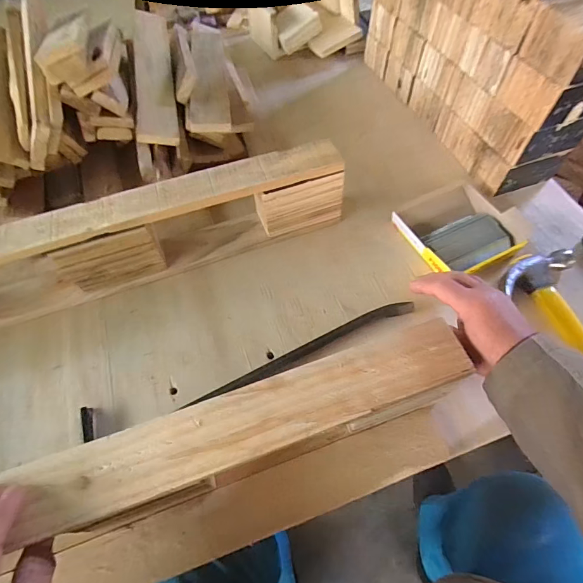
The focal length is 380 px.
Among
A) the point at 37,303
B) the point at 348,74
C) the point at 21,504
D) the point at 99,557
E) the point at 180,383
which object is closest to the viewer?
the point at 21,504

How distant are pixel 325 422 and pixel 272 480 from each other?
120mm

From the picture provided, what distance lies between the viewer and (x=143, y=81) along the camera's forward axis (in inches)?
24.13

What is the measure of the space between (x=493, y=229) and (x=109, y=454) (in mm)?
554

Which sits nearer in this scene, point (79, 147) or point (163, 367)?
point (163, 367)

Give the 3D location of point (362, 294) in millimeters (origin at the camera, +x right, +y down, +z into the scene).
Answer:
(99, 5, 529)

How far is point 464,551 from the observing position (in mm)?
536

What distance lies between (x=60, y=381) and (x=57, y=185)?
363 mm

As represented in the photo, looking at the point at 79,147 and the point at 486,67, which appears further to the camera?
the point at 79,147

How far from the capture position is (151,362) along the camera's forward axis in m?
0.497

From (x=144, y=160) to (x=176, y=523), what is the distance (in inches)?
18.34

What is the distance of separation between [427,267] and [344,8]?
645mm

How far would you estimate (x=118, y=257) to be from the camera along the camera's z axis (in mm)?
492

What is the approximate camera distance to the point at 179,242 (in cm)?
56.5

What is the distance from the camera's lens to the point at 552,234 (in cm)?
56.7

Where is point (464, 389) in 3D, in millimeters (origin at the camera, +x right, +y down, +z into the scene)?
(209, 118, 457)

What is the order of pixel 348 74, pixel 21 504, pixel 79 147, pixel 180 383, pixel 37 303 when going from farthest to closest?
pixel 348 74 → pixel 79 147 → pixel 37 303 → pixel 180 383 → pixel 21 504

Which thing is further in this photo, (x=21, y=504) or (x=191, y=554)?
(x=191, y=554)

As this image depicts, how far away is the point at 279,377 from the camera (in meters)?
0.356

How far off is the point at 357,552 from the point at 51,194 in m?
0.988

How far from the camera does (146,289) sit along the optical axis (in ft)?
1.790

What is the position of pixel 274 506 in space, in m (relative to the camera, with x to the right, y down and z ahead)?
(-0.018, 0.224, 0.394)

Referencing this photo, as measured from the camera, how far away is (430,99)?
2.204ft
